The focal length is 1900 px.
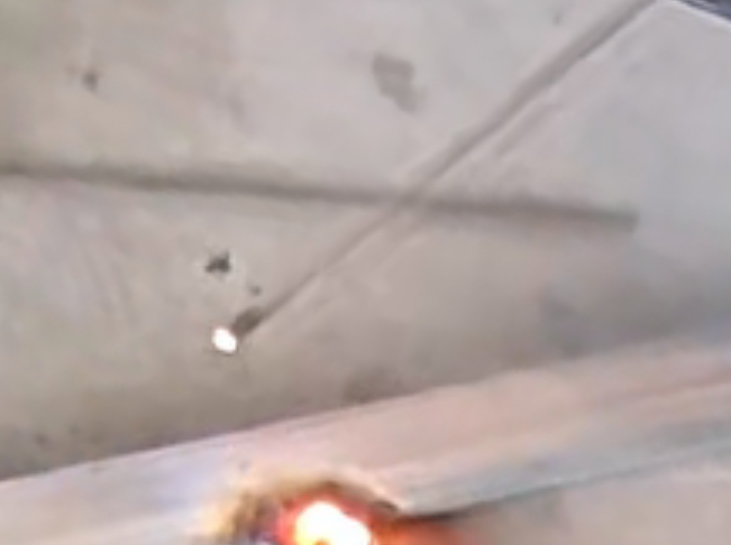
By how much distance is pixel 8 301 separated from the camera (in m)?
0.45

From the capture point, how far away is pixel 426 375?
45.2 centimetres

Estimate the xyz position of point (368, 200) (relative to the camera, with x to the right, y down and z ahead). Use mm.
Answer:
(1, -17, 460)

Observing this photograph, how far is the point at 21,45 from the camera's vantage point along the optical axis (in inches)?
18.40

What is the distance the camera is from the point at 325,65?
1.548 feet

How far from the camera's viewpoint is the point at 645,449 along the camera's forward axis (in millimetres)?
428

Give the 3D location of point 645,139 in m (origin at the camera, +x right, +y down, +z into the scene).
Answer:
(0.067, -0.032, 0.465)

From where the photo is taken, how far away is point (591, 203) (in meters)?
0.46

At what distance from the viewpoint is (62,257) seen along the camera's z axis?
0.46 m

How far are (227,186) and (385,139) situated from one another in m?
0.04

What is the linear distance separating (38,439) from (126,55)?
0.10 metres

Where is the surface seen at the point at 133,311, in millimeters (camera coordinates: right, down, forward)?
(-56, 9, 453)

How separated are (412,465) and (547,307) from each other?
63 millimetres

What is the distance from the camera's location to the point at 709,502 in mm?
447

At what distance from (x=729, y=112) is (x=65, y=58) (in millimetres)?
162

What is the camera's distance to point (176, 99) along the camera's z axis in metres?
0.47
